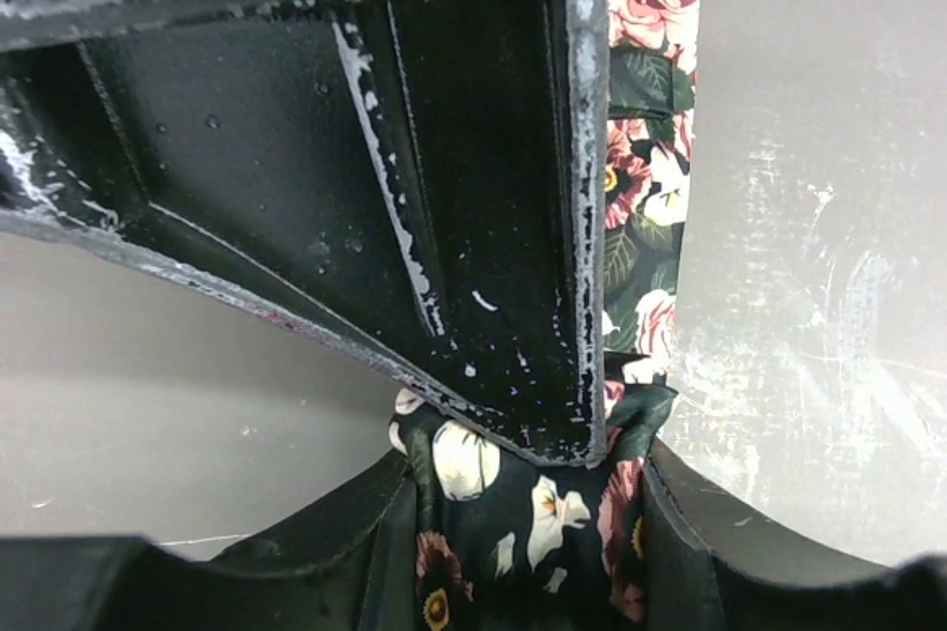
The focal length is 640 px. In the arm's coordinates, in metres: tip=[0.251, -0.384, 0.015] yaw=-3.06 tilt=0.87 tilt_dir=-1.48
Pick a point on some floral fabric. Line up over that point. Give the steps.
Floral fabric: at (529, 552)
Spot straight below the gripper: (533, 430)
Error right in the picture ≈ 0.001 m
Error up in the picture ≈ -0.017 m
Picture right, in the arm's axes = (cos(yaw), sin(yaw)) = (cos(-3.06), sin(-3.06)) = (-0.997, -0.082)
Picture up, in the arm's axes = (-sin(yaw), cos(yaw)) = (0.082, -0.997)
Move = error right × picture right + error up × picture up = 0.001 × (-0.997, -0.082) + (-0.017) × (0.082, -0.997) = (-0.002, 0.017) m
Target = tip + move = (0.251, -0.384) + (-0.002, 0.017) = (0.249, -0.367) m
Length of the move = √((-0.002)² + 0.017²) = 0.017 m
Lined up already (within 0.02 m)? 0.017 < 0.02, so yes
